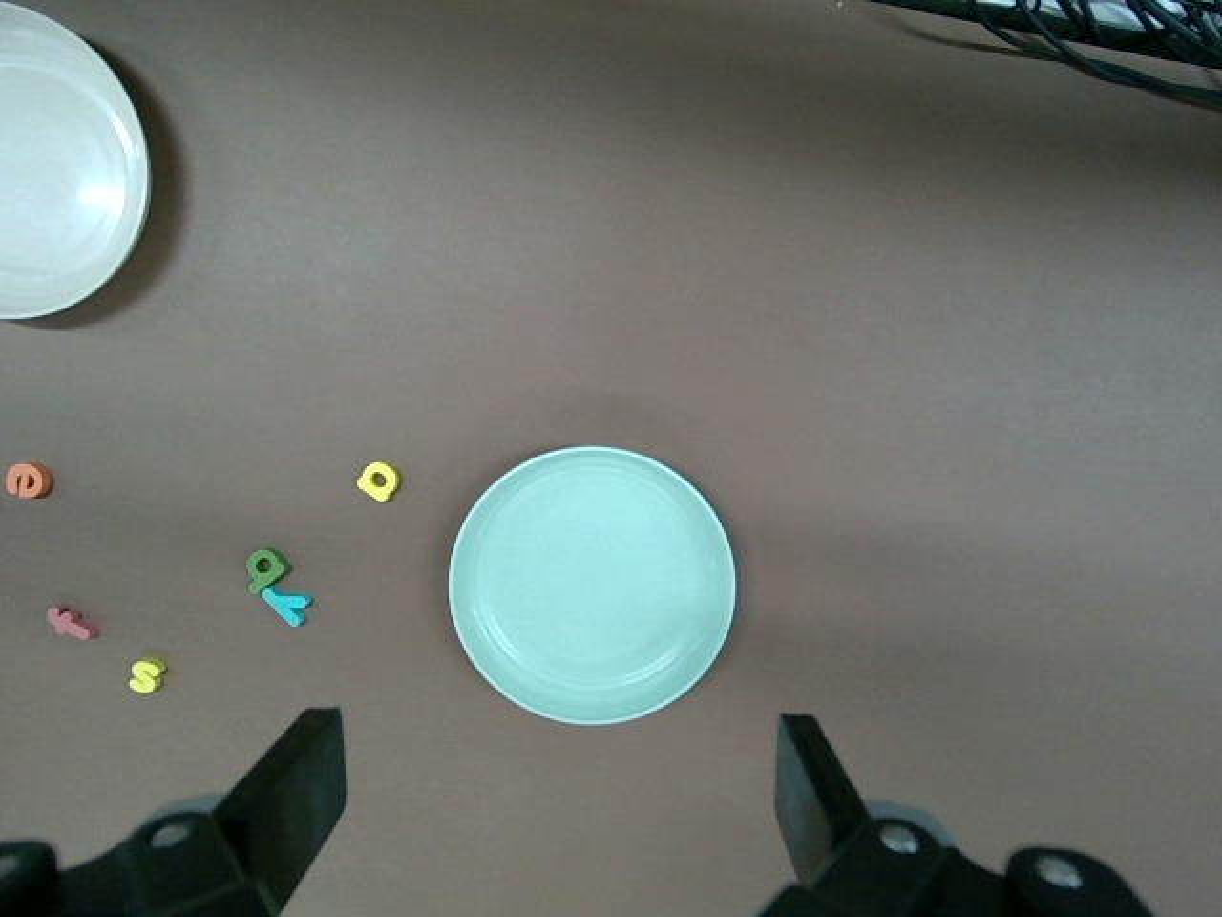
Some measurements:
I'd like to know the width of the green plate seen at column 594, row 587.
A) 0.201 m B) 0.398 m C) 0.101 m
A
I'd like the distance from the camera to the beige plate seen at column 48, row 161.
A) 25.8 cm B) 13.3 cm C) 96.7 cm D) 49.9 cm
D
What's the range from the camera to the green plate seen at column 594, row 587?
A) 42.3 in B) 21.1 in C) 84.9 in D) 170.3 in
B
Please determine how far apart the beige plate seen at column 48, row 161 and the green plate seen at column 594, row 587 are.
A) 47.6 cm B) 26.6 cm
A
